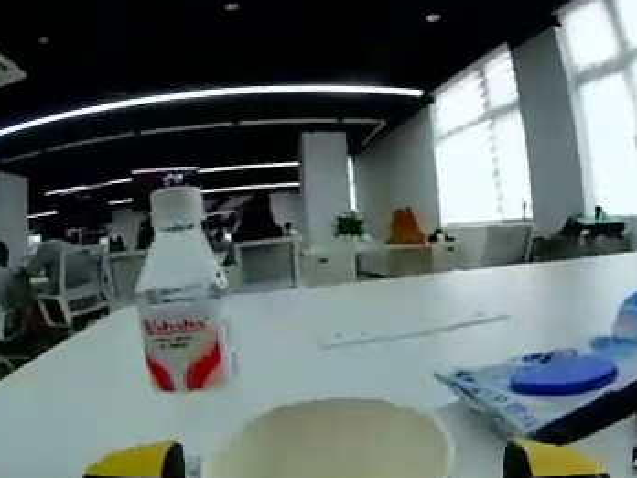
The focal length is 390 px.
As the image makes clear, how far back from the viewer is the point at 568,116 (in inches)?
101.62

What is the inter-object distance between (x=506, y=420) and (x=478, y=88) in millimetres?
4498

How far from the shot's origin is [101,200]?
351.4cm

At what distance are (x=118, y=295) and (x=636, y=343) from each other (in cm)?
288.5

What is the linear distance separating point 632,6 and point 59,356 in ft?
11.233

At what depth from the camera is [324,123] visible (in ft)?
19.065

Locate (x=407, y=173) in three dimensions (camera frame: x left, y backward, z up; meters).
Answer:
(-1.352, -5.833, 1.027)

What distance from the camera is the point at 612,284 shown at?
2.238 feet

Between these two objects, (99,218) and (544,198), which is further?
(99,218)

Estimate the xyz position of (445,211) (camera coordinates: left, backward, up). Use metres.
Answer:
(-1.671, -4.939, 0.377)

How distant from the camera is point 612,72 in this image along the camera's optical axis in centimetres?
207.1

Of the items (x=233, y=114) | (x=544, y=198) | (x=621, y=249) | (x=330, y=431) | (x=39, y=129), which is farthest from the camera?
(x=233, y=114)

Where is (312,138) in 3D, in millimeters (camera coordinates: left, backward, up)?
(112, -5738, 1518)

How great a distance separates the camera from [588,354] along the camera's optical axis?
0.292m

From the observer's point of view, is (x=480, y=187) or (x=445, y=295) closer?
(x=445, y=295)

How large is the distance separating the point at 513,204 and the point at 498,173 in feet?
1.313

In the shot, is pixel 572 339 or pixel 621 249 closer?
pixel 572 339

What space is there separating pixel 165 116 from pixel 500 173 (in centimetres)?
425.3

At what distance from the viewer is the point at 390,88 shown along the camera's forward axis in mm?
4634

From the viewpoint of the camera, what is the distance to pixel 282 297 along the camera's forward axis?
964mm

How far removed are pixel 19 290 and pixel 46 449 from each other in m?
3.368

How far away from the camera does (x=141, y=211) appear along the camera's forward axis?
332.1 cm

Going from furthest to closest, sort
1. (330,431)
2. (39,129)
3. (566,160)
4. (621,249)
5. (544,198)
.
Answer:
(39,129) → (544,198) → (566,160) → (621,249) → (330,431)
